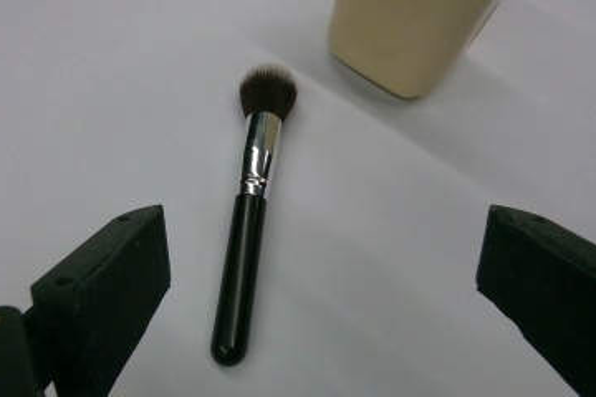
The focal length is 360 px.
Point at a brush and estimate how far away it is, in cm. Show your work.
Pixel: (250, 224)
Endpoints: (237, 362), (271, 68)
Size in the image = √((271 − 237)² + (362 − 68)²) = 296 px
Real size ≈ 15.3 cm
Depth = focal length × real size / size in the image = 360 × 15.3 / 296 = 18.6 cm
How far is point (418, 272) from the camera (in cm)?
18.7
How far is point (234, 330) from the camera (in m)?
0.160
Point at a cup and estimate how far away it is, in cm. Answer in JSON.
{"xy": [408, 40], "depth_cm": 19.3}
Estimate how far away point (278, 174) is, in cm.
20.5
